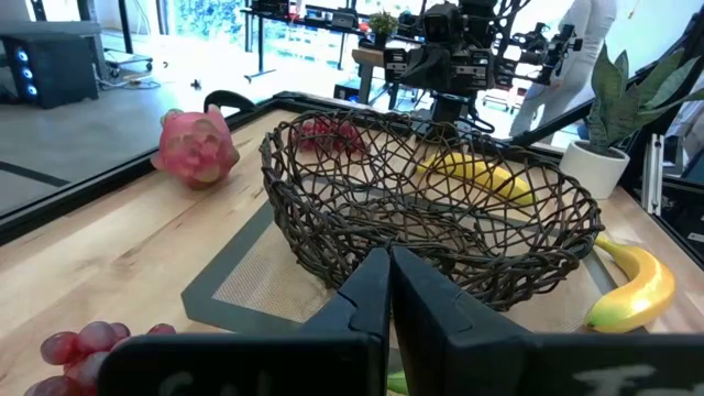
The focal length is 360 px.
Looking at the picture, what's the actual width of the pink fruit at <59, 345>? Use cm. Probably around 2.0 cm.
